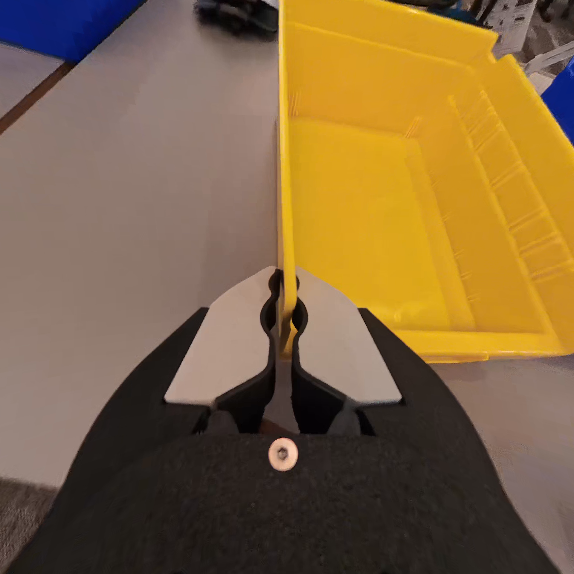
Prompt: Could you work out the distance between point (402, 96) and point (500, 98)?
(A) 2 centimetres
(B) 4 centimetres
(C) 9 centimetres
(D) 1 centimetre
Response: C

Prompt: Please compare point (402, 96) and point (500, 98) and say which is nearer to the camera.
(A) point (402, 96)
(B) point (500, 98)
Response: B

Prompt: How far from the camera would you say point (336, 187) is?
(A) 41 centimetres
(B) 26 centimetres
Response: B

